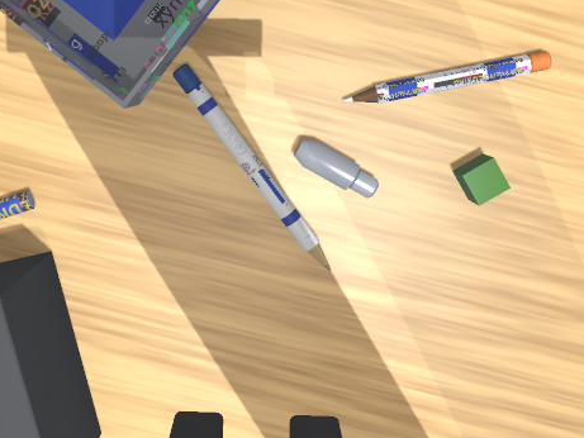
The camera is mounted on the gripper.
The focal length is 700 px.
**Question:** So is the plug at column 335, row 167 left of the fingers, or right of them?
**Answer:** right

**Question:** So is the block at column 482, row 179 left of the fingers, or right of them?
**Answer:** right

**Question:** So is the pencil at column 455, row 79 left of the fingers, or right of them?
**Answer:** right

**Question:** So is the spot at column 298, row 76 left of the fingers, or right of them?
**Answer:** right

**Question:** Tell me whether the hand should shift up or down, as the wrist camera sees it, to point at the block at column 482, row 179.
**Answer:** up

